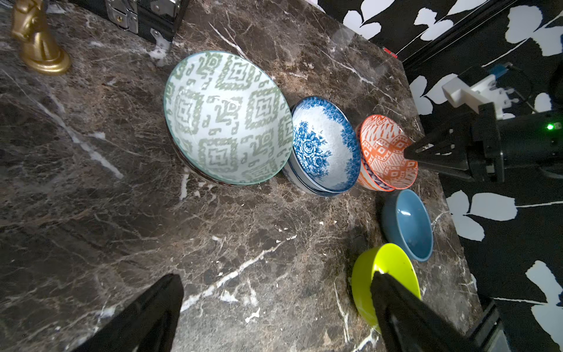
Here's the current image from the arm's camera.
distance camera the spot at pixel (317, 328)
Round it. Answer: The photo places the spot at pixel (317, 328) at a depth of 24 cm.
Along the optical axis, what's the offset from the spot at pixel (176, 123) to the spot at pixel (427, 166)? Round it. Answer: With the spot at pixel (176, 123) set to zero depth, the spot at pixel (427, 166) sits at 12 cm.
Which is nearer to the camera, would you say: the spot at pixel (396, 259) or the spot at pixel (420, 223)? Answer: Looking at the spot at pixel (396, 259) and the spot at pixel (420, 223), what sits nearer the lens is the spot at pixel (396, 259).
